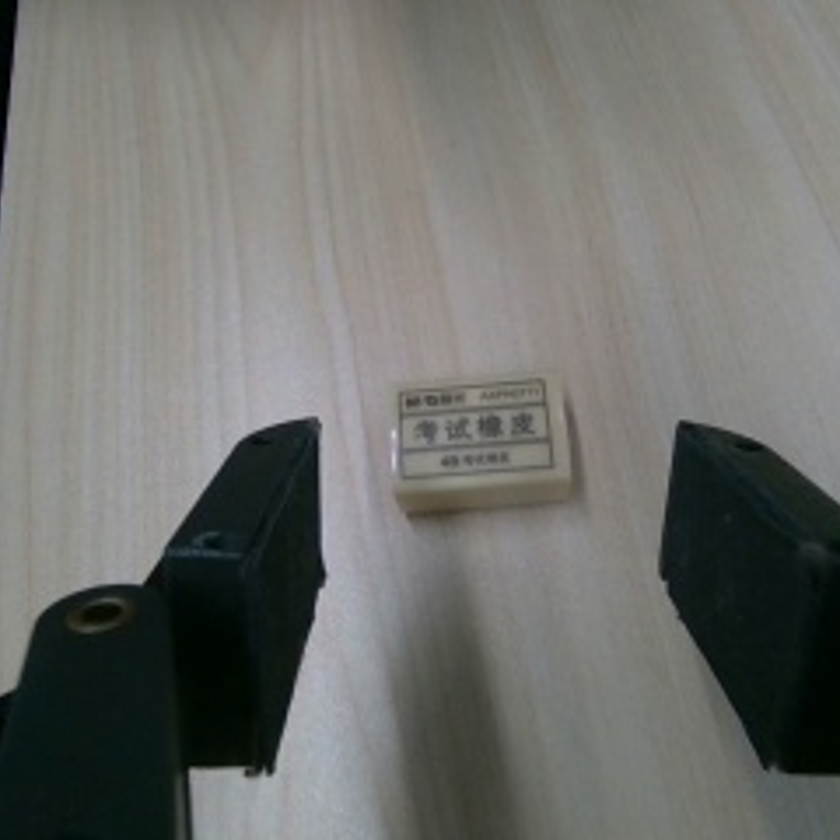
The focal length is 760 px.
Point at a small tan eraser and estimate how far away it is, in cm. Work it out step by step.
Position in the image: (477, 435)
Opposite edges: (395, 449), (569, 434)
Span in the image = √((569 - 395)² + (449 - 434)²) = 175 px
Physical span ≈ 3.2 cm
Depth = focal length × physical span / span in the image = 760 × 3.2 / 175 = 13.9 cm
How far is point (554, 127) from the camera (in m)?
0.181
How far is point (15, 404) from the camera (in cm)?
16.8
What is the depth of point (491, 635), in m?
0.136
